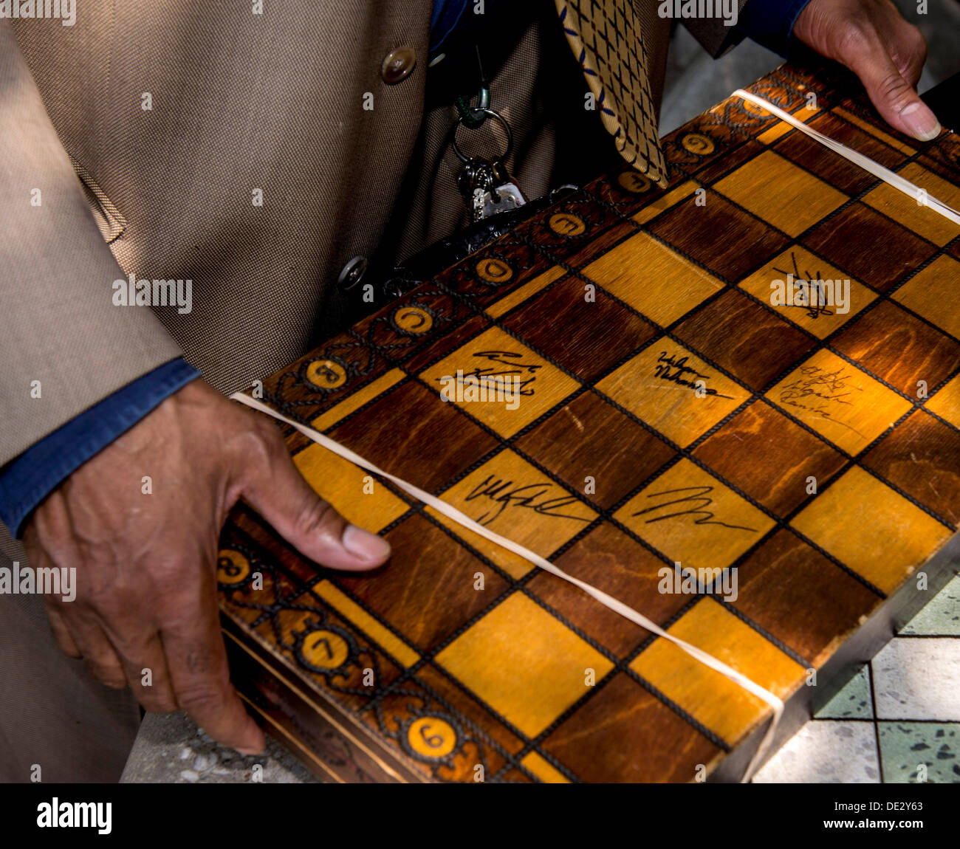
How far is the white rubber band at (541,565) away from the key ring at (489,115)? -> About 9.3 in
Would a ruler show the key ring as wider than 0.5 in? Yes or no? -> Yes
